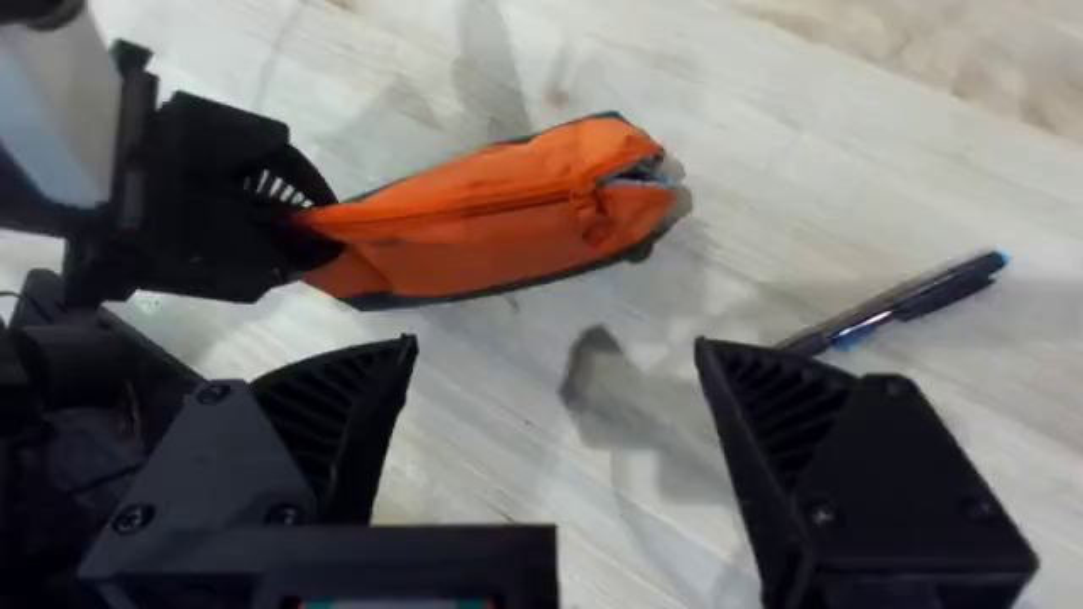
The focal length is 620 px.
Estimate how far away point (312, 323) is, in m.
0.438
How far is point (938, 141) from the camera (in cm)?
32.4
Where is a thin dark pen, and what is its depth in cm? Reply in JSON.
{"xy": [896, 300], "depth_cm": 32.4}
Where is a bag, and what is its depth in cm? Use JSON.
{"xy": [491, 220], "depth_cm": 30.7}
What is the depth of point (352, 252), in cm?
34.3
